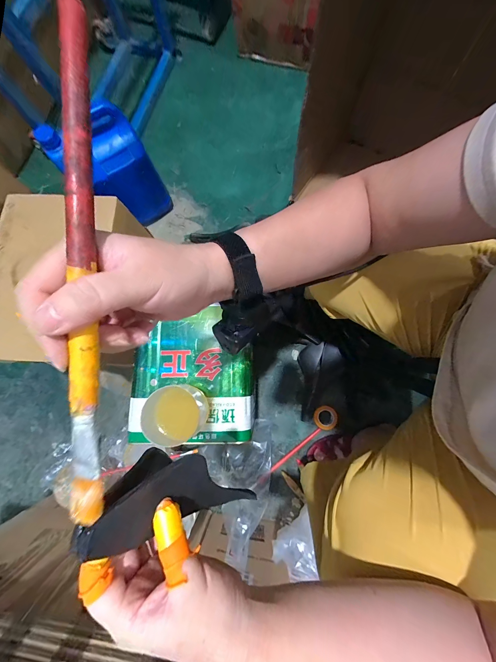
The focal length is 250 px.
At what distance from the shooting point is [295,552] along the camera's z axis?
457 mm

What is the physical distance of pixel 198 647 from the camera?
0.180 meters

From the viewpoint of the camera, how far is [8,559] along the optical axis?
462 millimetres

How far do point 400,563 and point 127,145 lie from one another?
836 millimetres

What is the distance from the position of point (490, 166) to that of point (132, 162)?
677 millimetres

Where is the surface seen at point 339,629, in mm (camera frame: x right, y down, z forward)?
(72, 234, 200)

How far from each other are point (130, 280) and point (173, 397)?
1.138 feet

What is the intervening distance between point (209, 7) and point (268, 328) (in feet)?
3.510

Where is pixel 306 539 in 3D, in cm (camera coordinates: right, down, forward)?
(10.9, 38.6, 46.9)

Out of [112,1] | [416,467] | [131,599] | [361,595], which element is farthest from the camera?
[112,1]

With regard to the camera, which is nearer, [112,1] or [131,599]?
[131,599]

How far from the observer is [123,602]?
186 mm

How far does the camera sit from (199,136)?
0.860 m

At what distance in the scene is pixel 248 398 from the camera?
1.553 feet

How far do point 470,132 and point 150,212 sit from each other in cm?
74.0

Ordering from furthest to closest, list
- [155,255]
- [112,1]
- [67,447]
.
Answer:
[112,1] → [67,447] → [155,255]

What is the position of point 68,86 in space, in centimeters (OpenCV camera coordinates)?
(-9.4, -12.8, 12.8)

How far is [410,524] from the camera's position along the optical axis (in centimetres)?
27.6

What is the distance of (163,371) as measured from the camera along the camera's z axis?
0.479m

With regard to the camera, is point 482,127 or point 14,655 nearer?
point 482,127

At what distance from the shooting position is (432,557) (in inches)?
10.06

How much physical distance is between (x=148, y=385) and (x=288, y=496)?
47.0 centimetres

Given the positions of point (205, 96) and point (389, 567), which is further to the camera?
point (205, 96)
